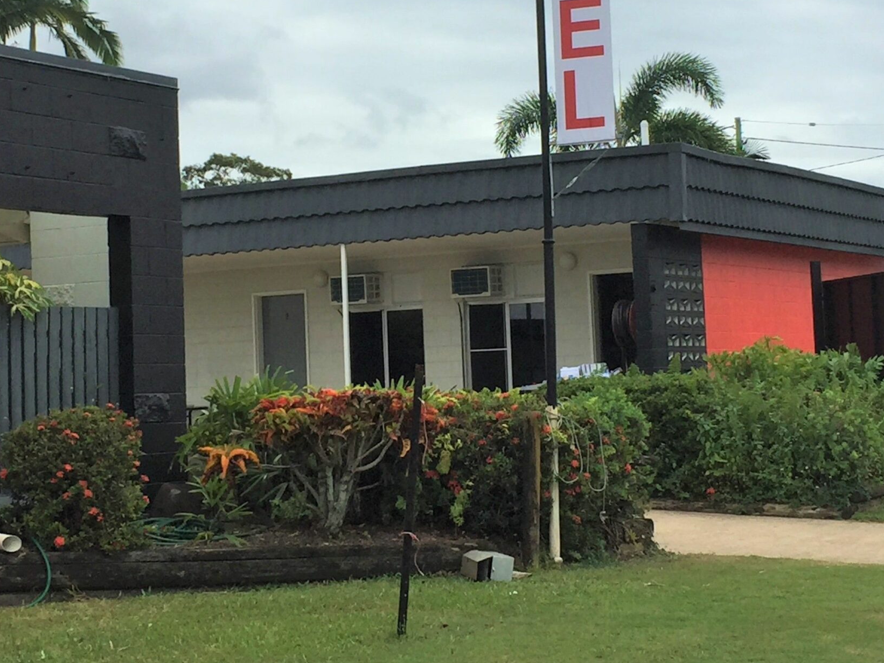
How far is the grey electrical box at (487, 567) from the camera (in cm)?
962.5
